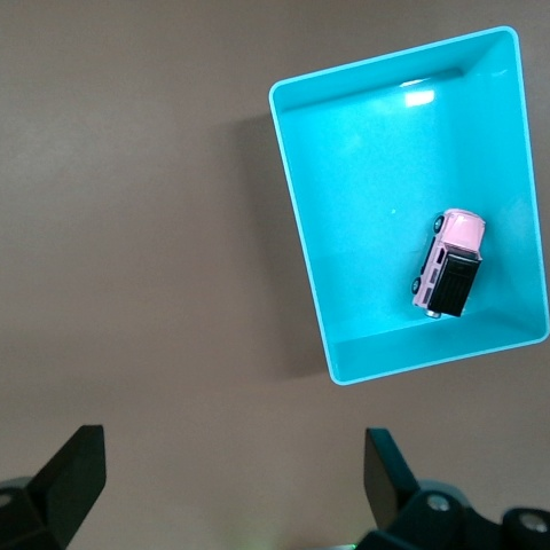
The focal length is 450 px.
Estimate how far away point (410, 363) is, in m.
0.480
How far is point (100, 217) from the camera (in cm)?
55.3
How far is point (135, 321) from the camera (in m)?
0.577
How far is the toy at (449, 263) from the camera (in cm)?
51.9
